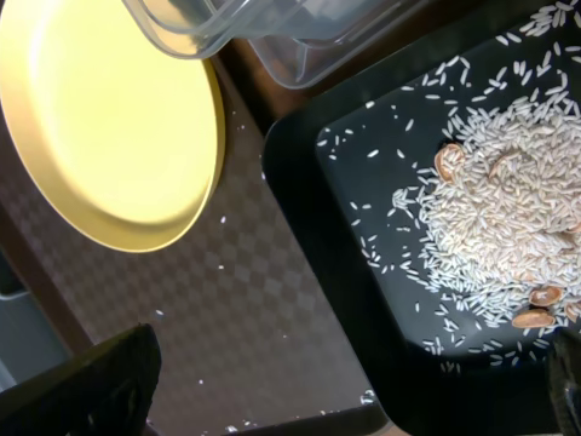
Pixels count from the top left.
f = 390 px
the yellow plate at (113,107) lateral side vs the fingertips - left
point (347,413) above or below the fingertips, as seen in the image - below
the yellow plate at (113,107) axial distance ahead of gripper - 20 centimeters
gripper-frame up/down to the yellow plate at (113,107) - up by 3 centimeters
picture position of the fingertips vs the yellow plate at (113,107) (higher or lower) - lower
